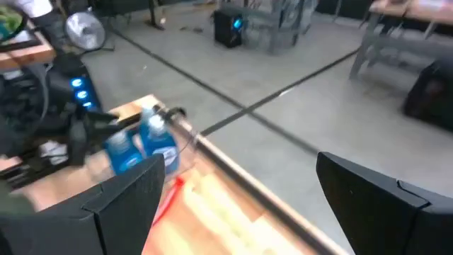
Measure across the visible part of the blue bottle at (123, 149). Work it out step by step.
Real size ≈ 5.7 cm
Edge pixels: (110, 158), (133, 144)
Size in the image = √((133 - 110)² + (158 - 144)²) = 27 px
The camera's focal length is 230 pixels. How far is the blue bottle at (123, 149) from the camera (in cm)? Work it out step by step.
Depth = focal length × real size / size in the image = 230 × 5.7 / 27 = 48.6 cm
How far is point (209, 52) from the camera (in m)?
3.46
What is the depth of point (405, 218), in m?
0.06
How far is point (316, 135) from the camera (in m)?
2.00
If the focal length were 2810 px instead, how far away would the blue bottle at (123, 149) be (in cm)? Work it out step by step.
Depth = focal length × real size / size in the image = 2810 × 5.7 / 27 = 593.2 cm
